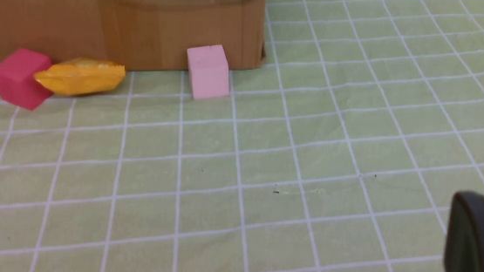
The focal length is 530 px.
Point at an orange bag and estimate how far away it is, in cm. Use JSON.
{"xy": [82, 76], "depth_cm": 50.0}
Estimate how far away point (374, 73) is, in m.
0.580
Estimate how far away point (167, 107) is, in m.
0.515
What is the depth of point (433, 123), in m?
0.525
